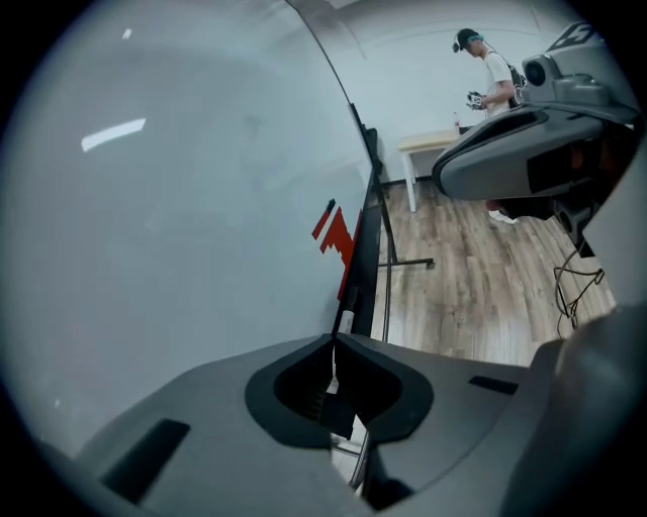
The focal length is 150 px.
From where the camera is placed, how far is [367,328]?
0.648 feet

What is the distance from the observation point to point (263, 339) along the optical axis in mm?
103

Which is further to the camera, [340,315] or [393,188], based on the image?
[393,188]

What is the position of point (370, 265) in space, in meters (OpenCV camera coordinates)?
(0.077, 0.011, 0.261)

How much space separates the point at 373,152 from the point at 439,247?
1.54 m

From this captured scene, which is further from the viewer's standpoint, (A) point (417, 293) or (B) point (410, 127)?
(B) point (410, 127)

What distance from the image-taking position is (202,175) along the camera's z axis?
72mm

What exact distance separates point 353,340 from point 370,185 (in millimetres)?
559

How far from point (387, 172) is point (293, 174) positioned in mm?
2581

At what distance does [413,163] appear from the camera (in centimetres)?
185.0

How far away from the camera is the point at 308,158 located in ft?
0.59

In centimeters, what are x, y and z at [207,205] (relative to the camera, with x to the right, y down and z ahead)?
(-7.2, -3.3, 7.7)

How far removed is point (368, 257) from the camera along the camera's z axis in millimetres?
273

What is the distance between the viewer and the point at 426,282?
988 mm

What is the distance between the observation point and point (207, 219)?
0.08 m

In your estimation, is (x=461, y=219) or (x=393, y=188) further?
(x=393, y=188)

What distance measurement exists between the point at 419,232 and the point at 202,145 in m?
1.62
